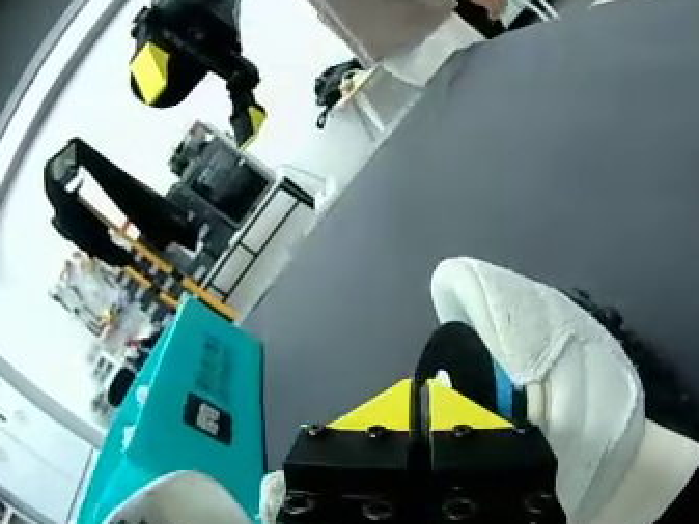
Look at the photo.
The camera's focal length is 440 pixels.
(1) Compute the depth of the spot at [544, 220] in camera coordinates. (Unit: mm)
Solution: 291 mm
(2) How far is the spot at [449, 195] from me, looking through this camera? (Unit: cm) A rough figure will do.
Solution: 45 cm
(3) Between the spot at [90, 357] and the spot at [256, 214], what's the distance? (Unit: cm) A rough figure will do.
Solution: 197 cm
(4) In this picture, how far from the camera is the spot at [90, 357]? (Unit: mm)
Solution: 3047 mm
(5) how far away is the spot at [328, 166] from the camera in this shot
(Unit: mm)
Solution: 3003 mm
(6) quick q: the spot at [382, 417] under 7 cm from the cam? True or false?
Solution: false
